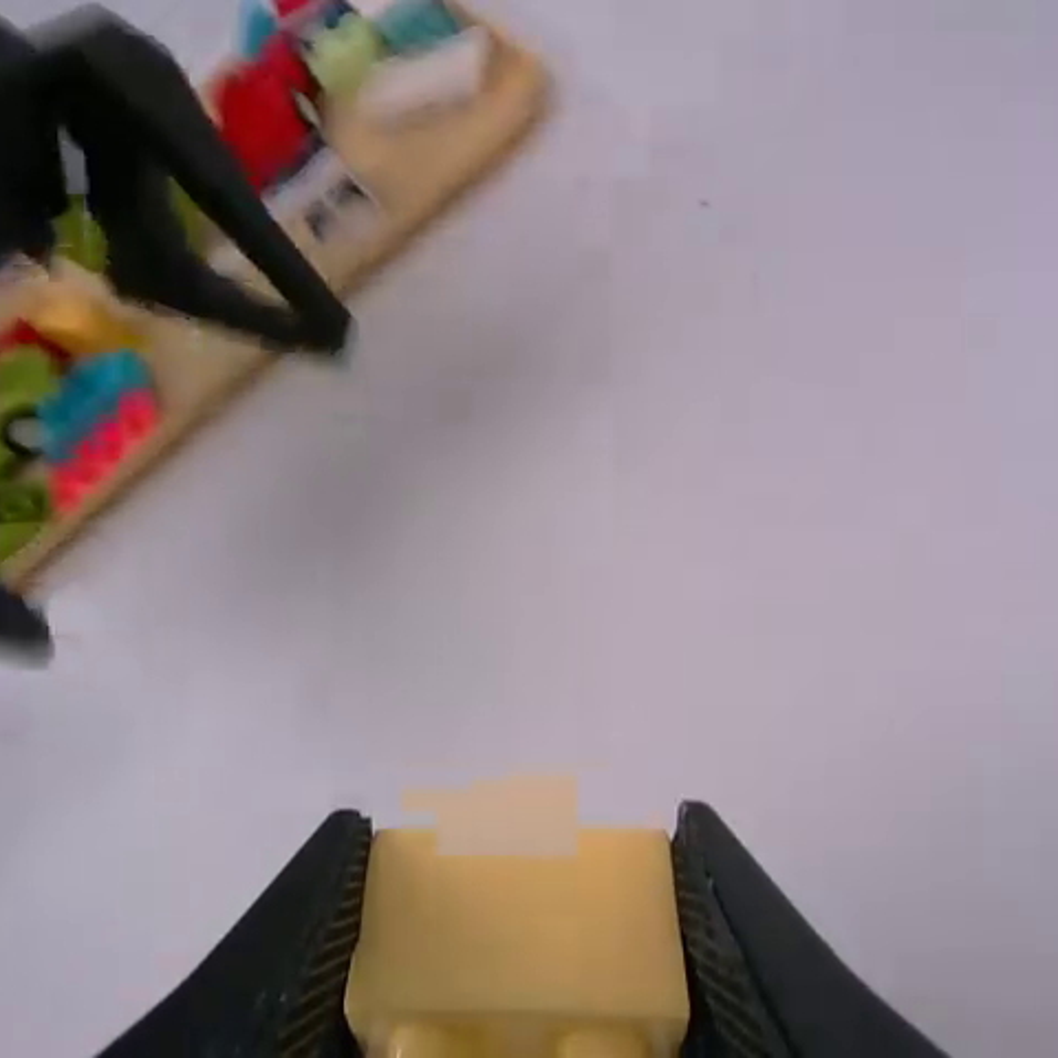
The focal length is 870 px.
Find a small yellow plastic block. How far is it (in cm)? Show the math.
Location: (490, 957)
Opposite edges: (360, 943), (679, 943)
Size in the image = 679 - 360 = 319 px
True size ~ 3.0 cm
Depth = focal length * true size / size in the image = 870 * 3.0 / 319 = 8.2 cm
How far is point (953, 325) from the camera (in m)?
0.225
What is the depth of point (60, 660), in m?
0.358
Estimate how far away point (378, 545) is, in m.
0.294
